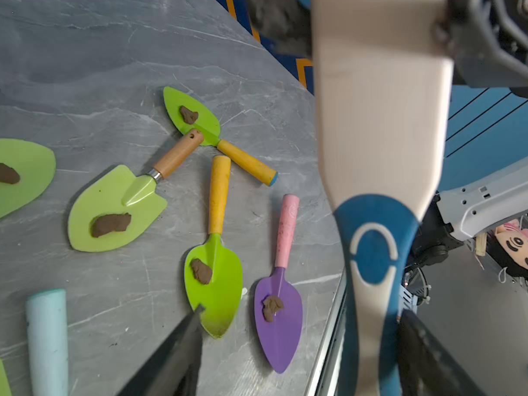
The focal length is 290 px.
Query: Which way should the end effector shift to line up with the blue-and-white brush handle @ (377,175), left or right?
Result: right
